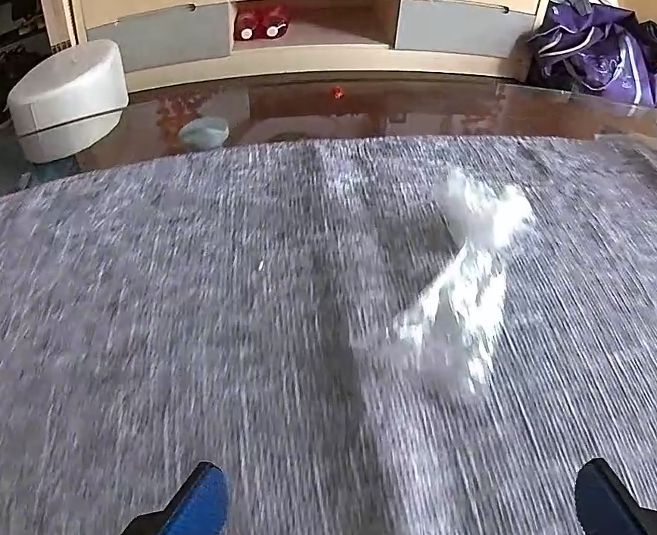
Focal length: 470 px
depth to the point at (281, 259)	0.27 m
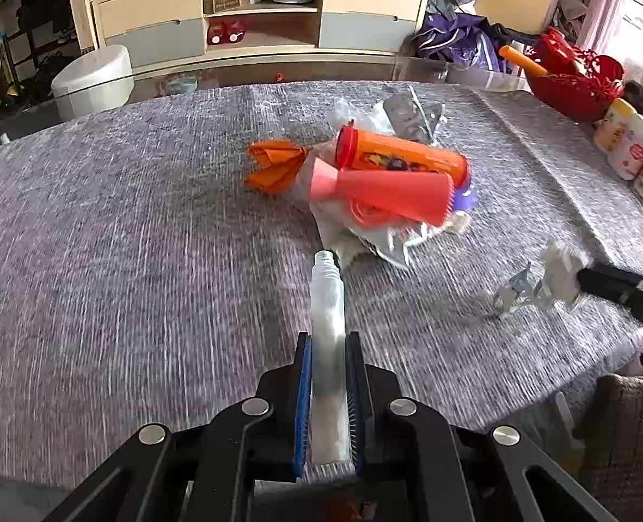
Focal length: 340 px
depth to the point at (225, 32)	1.23 m
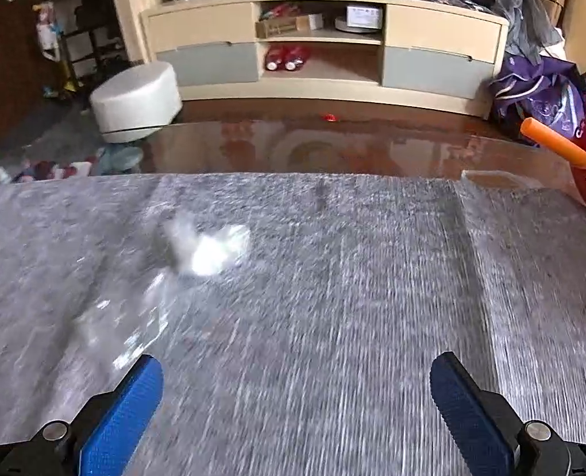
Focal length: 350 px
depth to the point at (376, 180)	0.35 m
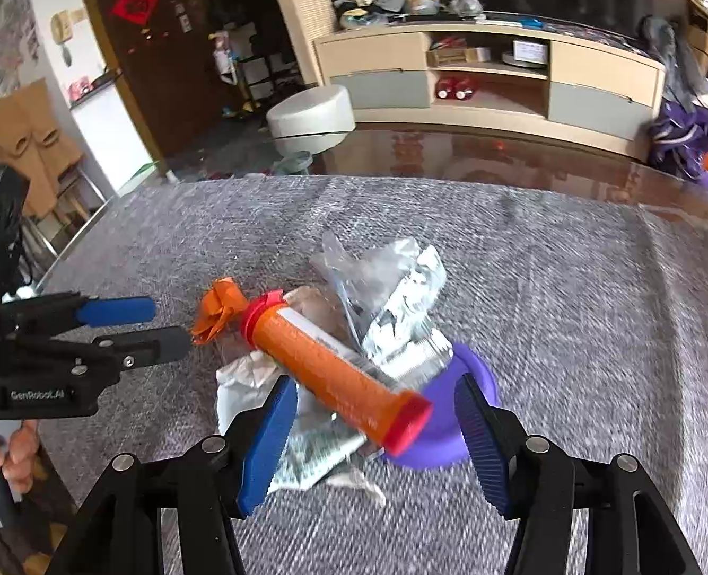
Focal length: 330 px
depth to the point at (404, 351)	0.15 m
